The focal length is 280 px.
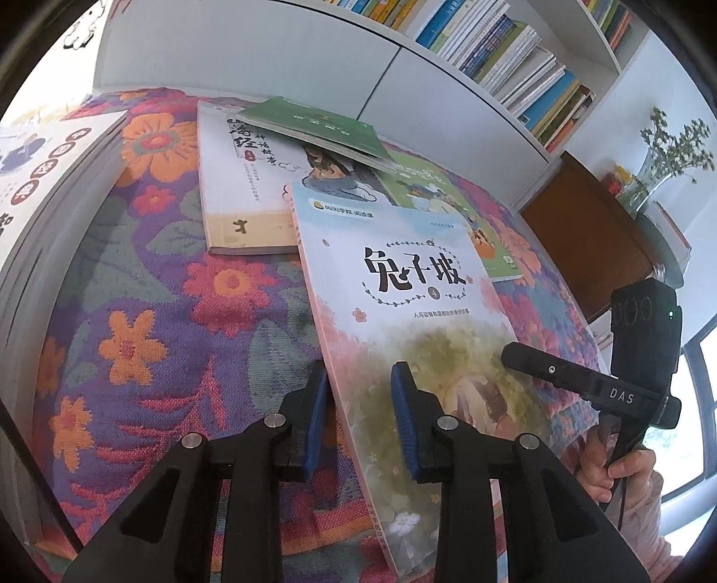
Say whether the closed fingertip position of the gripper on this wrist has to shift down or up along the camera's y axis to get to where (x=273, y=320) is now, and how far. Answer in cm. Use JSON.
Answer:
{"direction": "up", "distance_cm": 2.5}

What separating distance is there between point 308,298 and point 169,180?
0.409 ft

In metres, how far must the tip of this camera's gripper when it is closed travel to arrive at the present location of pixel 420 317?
0.06

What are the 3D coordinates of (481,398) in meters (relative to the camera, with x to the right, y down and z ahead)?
(0.077, 0.061, 0.150)

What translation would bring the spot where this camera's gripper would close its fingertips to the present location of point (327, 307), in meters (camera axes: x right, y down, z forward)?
(-0.014, -0.030, 0.005)

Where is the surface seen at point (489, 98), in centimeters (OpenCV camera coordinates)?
(26.2, -39.2, 38.6)

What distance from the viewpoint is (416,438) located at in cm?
7.3

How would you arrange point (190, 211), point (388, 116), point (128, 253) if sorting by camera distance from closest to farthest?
point (128, 253), point (190, 211), point (388, 116)

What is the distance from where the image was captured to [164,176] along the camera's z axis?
0.14 m

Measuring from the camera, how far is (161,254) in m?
0.11

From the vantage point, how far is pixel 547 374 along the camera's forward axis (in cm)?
15.4

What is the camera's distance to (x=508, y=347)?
0.17 meters

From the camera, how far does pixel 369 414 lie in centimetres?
11.5

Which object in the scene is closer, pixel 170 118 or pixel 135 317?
pixel 135 317

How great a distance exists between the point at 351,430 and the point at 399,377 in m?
0.03

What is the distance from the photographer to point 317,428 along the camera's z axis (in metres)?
0.08

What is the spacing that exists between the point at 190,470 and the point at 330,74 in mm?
486

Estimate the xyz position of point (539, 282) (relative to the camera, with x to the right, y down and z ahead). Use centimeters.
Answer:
(27.6, -2.5, 34.6)

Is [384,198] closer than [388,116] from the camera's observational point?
Yes

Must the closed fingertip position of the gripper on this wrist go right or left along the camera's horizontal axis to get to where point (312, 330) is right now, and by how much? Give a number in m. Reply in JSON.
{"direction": "left", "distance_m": 0.021}

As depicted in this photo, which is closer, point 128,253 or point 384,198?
point 128,253

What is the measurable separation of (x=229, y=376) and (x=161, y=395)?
30mm

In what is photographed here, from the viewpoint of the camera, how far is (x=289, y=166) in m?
0.20

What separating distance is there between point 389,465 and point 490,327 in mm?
134

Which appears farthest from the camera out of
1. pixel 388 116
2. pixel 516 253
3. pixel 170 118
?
pixel 388 116

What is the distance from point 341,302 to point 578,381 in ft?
0.53

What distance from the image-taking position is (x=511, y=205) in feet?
2.09
